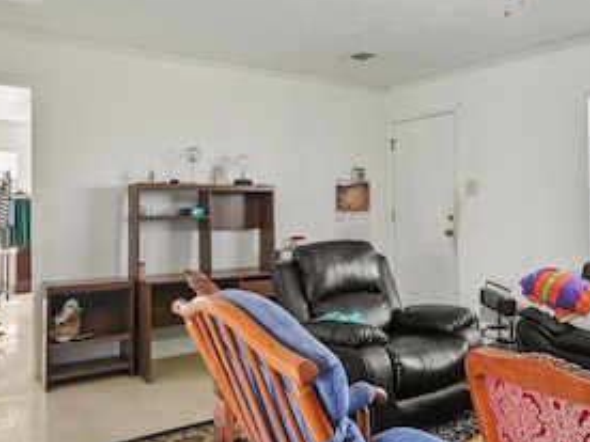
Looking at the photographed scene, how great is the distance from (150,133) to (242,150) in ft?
2.67

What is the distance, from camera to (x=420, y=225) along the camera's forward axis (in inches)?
224

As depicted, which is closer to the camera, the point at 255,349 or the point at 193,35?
the point at 255,349

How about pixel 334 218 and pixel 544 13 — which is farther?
pixel 334 218

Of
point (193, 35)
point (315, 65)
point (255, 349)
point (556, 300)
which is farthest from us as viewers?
point (315, 65)

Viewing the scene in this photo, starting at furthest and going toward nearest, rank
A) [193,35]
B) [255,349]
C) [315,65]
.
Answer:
[315,65] → [193,35] → [255,349]

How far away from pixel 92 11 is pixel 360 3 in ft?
5.72

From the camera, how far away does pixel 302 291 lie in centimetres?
365

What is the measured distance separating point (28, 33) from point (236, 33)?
4.90 ft

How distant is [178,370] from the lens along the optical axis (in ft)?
15.1

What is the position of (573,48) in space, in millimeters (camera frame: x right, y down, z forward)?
(2167, -1346, 4138)

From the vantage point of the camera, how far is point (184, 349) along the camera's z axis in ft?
16.7

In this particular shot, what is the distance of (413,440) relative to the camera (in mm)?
1827

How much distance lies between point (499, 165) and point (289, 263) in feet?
7.22

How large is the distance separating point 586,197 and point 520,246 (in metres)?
0.72

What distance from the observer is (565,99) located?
4207 mm

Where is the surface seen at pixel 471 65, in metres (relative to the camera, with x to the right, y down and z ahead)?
(1.61, -1.42, 4.98)

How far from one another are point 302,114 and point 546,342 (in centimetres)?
325

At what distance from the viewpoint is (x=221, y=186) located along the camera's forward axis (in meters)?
4.90

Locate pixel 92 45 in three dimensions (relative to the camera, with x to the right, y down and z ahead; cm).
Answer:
(-152, -137, 472)

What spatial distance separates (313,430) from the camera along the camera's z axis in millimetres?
1151

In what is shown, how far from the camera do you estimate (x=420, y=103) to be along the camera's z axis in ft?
18.6

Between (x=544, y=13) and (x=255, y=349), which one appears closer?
(x=255, y=349)
